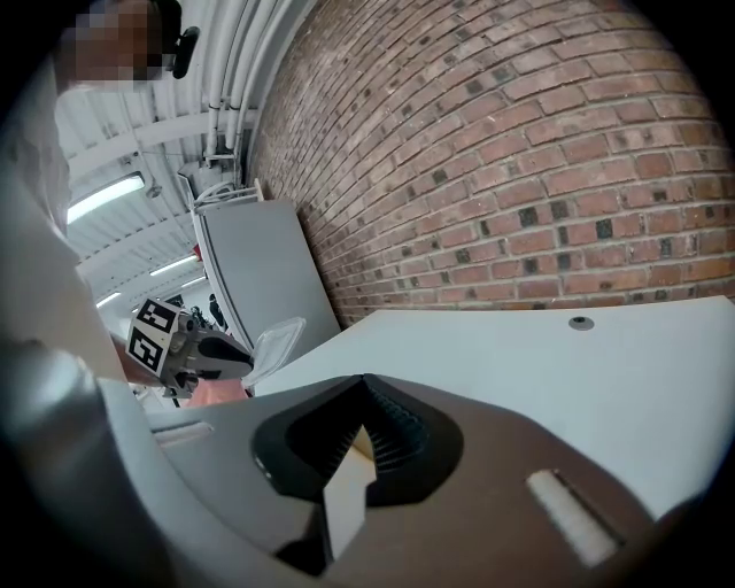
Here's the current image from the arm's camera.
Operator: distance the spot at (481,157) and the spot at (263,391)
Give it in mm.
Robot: My estimate is 887 mm.
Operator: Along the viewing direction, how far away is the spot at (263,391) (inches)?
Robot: Somewhere near 17.7 in.
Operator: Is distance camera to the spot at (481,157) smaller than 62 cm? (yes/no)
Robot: yes
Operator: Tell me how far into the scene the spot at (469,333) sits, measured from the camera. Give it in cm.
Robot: Depth: 39.1 cm.
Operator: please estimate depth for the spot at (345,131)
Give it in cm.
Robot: It's 55.0 cm away.
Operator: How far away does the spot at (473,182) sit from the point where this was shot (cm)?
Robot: Estimated at 35.6 cm.
